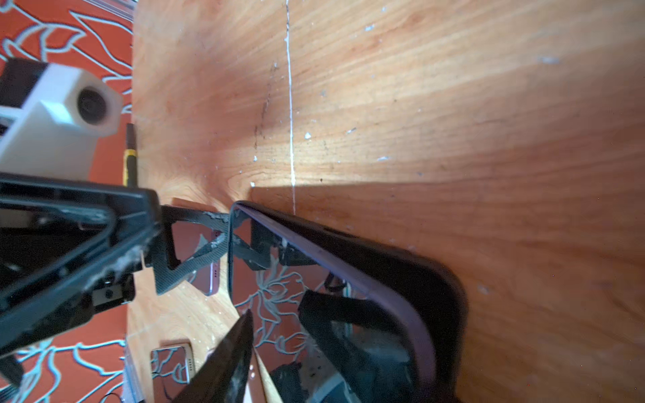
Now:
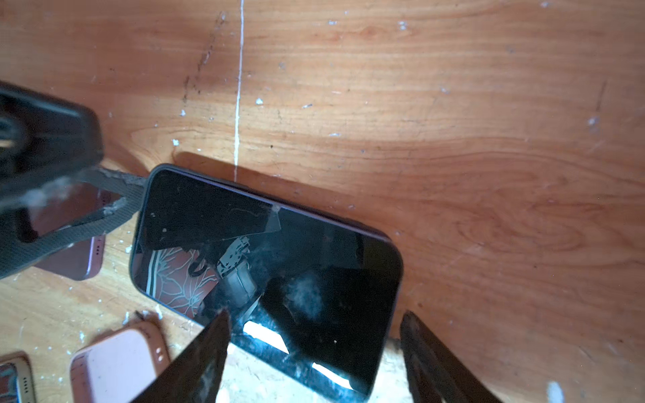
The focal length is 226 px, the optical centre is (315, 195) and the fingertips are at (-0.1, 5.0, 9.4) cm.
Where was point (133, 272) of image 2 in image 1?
[231, 295]
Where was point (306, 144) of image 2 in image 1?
[353, 173]
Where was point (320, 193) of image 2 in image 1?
[373, 230]
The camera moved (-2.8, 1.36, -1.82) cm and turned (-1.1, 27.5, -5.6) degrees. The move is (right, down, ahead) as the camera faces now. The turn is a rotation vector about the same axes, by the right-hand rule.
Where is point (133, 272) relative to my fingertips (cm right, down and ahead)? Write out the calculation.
Match in image 1: (231, 295)
Lens distortion: small
Without the rotation = (231, 295) rotated by (1.1, -27.5, 5.6) degrees = (52, 311)
Shift in x = 52 − 133 = -81 px
Pixels from centre = 52 − 315 = -263 px
Depth = (focal length × move right − pixels from centre × move ahead) / shift = (226 × (-2.8) − (-263) × (-1.82)) / (-81) = (-632.8 − 478.66) / (-81) = -1111.46 / (-81) = 13.7 cm
Right of the camera ≈ -11.0 cm
Down from the camera ≈ 4.4 cm
Offset = (right, down, depth) − fingertips = (-11.0, 4.4, 13.7) − (-0.1, 5.0, 9.4) = (-10.9, -0.6, 4.3) cm
Between the fingers? no
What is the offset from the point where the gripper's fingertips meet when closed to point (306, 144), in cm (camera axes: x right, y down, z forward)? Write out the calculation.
Match in image 1: (353, 173)
Lens distortion: small
Without the rotation = (353, 173) rotated by (1.1, -27.5, 5.6) degrees = (244, 166)
Shift in x = 244 − 306 = -62 px
Pixels from centre = 244 − 315 = -71 px
Depth = (focal length × move right − pixels from centre × move ahead) / shift = (226 × (-2.8) − (-71) × (-1.82)) / (-62) = (-632.8 − 129.22) / (-62) = -762.02 / (-62) = 12.3 cm
Right of the camera ≈ -0.5 cm
Down from the camera ≈ -2.6 cm
Offset = (right, down, depth) − fingertips = (-0.5, -2.6, 12.3) − (-0.1, 5.0, 9.4) = (-0.4, -7.6, 2.9) cm
Between the fingers? no
